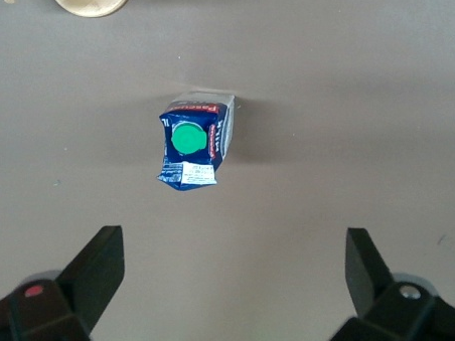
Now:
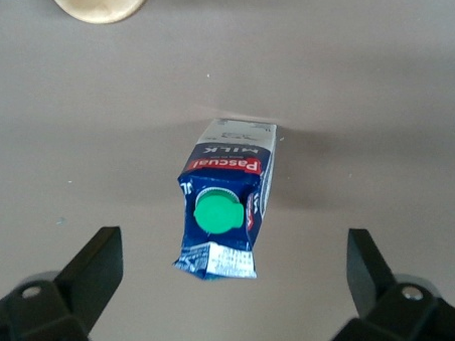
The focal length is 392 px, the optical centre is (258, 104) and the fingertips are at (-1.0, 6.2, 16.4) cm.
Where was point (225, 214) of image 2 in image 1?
[193, 139]
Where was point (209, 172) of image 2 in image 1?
[182, 112]
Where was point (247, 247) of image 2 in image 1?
[209, 162]
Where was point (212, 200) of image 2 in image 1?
[184, 129]
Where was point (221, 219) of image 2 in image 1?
[191, 143]
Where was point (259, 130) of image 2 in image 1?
[220, 97]
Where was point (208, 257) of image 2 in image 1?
[182, 173]
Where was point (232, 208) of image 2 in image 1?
[198, 135]
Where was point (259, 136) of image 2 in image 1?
[220, 99]
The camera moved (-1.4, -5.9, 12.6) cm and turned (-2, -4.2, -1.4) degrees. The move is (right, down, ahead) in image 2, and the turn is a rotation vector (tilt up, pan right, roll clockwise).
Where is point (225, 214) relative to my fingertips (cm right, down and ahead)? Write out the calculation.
Same point in image 1: (193, 139)
Lens distortion: small
Corrected for the turn = (193, 139) rotated by (2, 4.2, 1.4) degrees = (222, 124)
Shift in y = 124 - 214 = -90 px
Pixels from centre = 124 - 104 = 20 px
Depth = (focal length · move down - pixels from centre · move ahead) / shift = (392 · (-5.9) - 20 · 12.6) / (-90) = (-2312.8 - 252) / (-90) = -2564.8 / (-90) = 28.5 cm
Right of the camera = (x - centre x) · depth / focal length = (225 - 258) · 28.5 / 392 = -2.4 cm
Down from the camera = (y - centre y) · depth / focal length = (214 - 104) · 28.5 / 392 = 8.0 cm
From the fingertips = (right, down, depth) - fingertips = (-2.4, 8.0, 28.5) - (-1.0, 6.2, 16.4) = (-1.4, 1.8, 12.1) cm
Would closing now pinch that exact spot? no
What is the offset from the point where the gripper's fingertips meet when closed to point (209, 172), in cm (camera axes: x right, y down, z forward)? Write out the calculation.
Same point in image 1: (182, 112)
Lens distortion: small
Corrected for the turn = (182, 112) rotated by (2, 4.2, 1.4) degrees = (211, 97)
Shift in y = 97 - 172 = -75 px
Pixels from centre = 97 - 104 = -7 px
Depth = (focal length · move down - pixels from centre · move ahead) / shift = (392 · (-5.9) - (-7) · 12.6) / (-75) = (-2312.8 - (-88.2)) / (-75) = -2224.6 / (-75) = 29.7 cm
Right of the camera = (x - centre x) · depth / focal length = (209 - 258) · 29.7 / 392 = -3.7 cm
Down from the camera = (y - centre y) · depth / focal length = (172 - 104) · 29.7 / 392 = 5.2 cm
From the fingertips = (right, down, depth) - fingertips = (-3.7, 5.2, 29.7) - (-1.0, 6.2, 16.4) = (-2.7, -1.0, 13.3) cm
Would closing now pinch that exact spot? no
